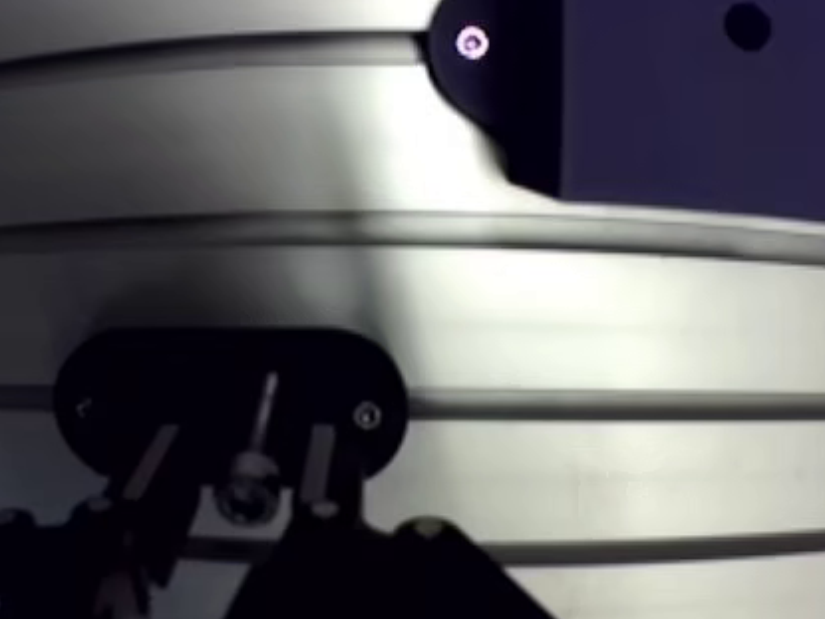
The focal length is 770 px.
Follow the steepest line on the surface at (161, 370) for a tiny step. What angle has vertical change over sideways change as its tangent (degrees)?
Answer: 18
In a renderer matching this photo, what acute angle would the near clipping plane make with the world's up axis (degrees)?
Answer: 78
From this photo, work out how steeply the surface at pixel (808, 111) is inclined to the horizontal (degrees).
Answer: 1
